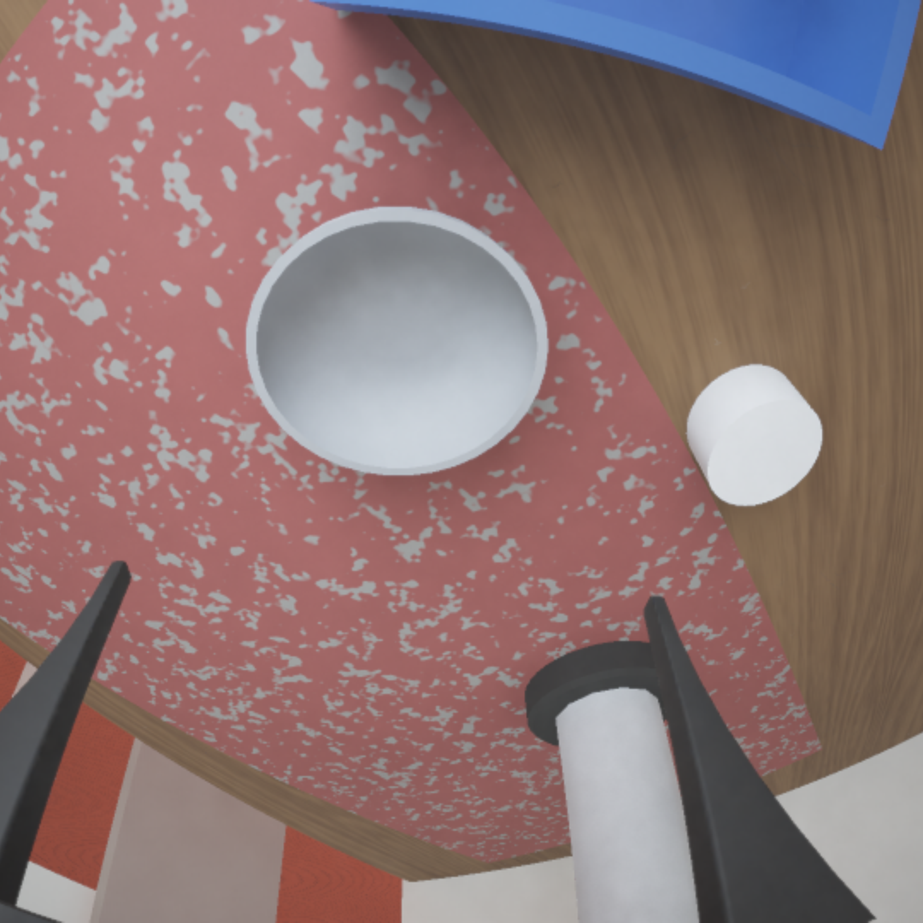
Q: Left or right of the claw is the cap?
A: Relative to my fingers, the cap is on my right.
Q: Closer to the jaws, the point at (578, 440) or is it the bowl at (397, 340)?
A: Of the point at (578, 440) and the bowl, the one the claw is nearest to is the bowl.
Q: With 6 centimetres more along my pointing direction, would I still be short of the cap?
A: Yep.
Q: How far are you from the point at (0, 592)? Measure from the fingertips. [centimeters]
A: From the fingertips, the distance to the point at (0, 592) comes to 29.5 centimetres.
